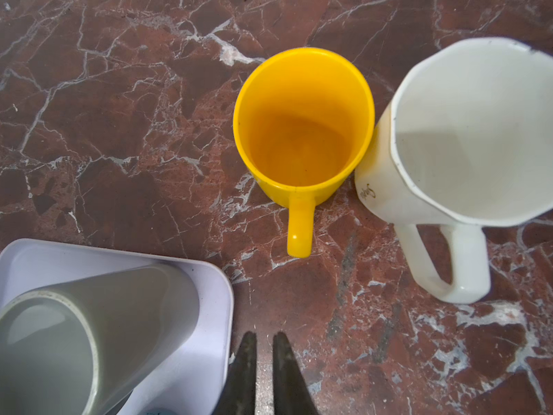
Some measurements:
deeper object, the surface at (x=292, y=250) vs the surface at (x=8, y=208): The surface at (x=8, y=208).
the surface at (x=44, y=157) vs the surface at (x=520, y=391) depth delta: 6.2 cm.
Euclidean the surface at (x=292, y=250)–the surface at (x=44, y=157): 31.9 cm.
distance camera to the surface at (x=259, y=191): 23.4 cm.
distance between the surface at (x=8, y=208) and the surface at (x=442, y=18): 51.1 cm.
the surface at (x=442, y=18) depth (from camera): 24.0 cm.
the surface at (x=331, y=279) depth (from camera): 21.9 cm.
